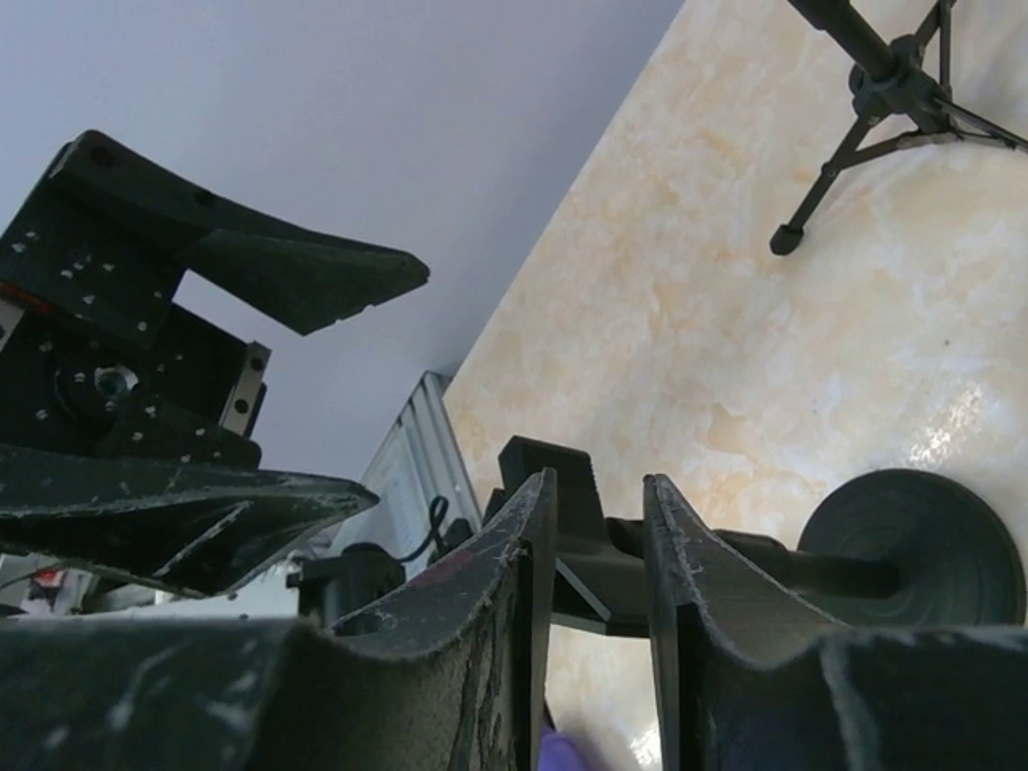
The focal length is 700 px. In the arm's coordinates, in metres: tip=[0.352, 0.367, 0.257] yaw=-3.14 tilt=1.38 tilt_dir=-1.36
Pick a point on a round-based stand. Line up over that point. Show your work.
Round-based stand: pixel (900, 518)
Spot straight below the gripper: (1000, 592)
Offset right in the picture: about -0.036 m
Offset up in the picture: about 0.038 m
Picture right, in the arm's axes = (cos(yaw), sin(yaw)) = (cos(-3.14), sin(-3.14)) = (-1.000, -0.002)
Picture up, in the arm's axes = (-sin(yaw), cos(yaw)) = (0.002, -1.000)
Move = offset right * picture right + offset up * picture up = -0.036 * (-1.000, -0.002) + 0.038 * (0.002, -1.000) = (0.036, -0.038) m
New position = tip + move = (0.352, 0.367) + (0.036, -0.038) = (0.388, 0.329) m
Length of the move = sqrt(0.036^2 + (-0.038)^2) = 0.052 m
Lined up before the move (within 0.02 m)? 0.052 >= 0.02, so no
